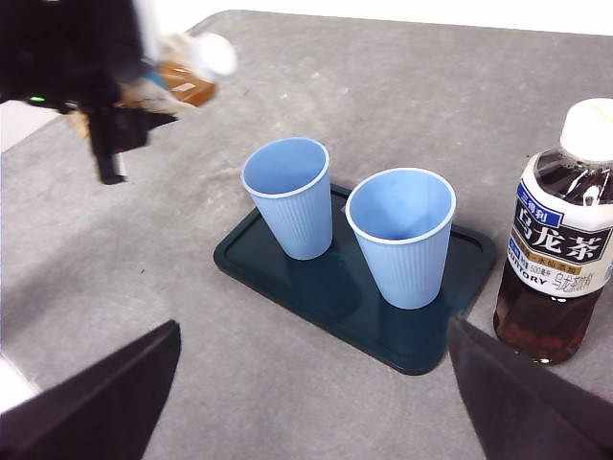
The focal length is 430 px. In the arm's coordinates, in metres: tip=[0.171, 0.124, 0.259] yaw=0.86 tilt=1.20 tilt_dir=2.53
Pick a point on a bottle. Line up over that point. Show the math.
Bottle: at (556, 273)
Going straight down, the gripper lands: below the picture
Gap right in the picture ~ 0.117 m
Gap up in the picture ~ 0.099 m
Picture right, in the arm's axes = (cos(yaw), sin(yaw)) = (cos(0.86), sin(0.86)) = (0.652, 0.758)
Picture up, in the arm's axes = (-sin(yaw), cos(yaw)) = (-0.758, 0.652)
Move = gap right * picture right + gap up * picture up = 0.117 * (0.652, 0.758) + 0.099 * (-0.758, 0.652) = (0.001, 0.153) m
New position = tip + move = (0.171, 0.124) + (0.001, 0.153) = (0.172, 0.277) m
Length of the move = sqrt(0.001**2 + 0.153**2) = 0.153 m
Lined up to begin with (within 0.02 m)? 0.153 >= 0.02, so no
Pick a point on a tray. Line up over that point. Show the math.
Tray: at (329, 289)
Going straight down, the gripper lands: below the picture
Gap right in the picture ~ -0.041 m
Gap up in the picture ~ 0.195 m
Picture right, in the arm's axes = (cos(yaw), sin(yaw)) = (cos(0.86), sin(0.86)) = (0.652, 0.758)
Picture up, in the arm's axes = (-sin(yaw), cos(yaw)) = (-0.758, 0.652)
Move = gap right * picture right + gap up * picture up = -0.041 * (0.652, 0.758) + 0.195 * (-0.758, 0.652) = (-0.175, 0.096) m
New position = tip + move = (0.171, 0.124) + (-0.175, 0.096) = (-0.004, 0.220) m
Length of the move = sqrt((-0.175)**2 + 0.096**2) = 0.200 m
Lined up to begin with (within 0.02 m)? 0.200 >= 0.02, so no
